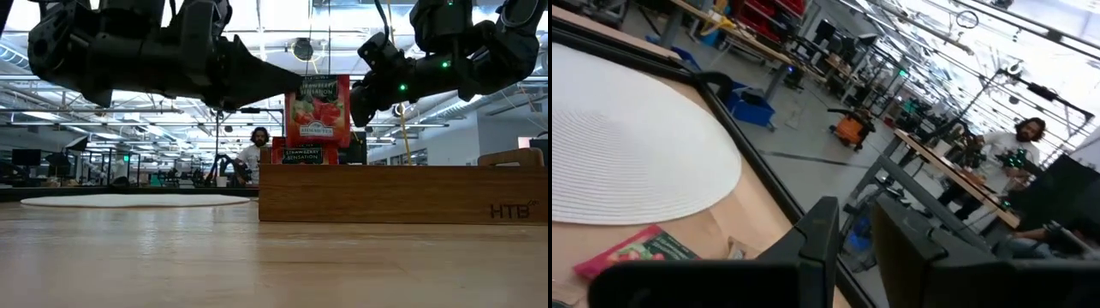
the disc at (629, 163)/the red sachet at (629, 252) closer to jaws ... The red sachet.
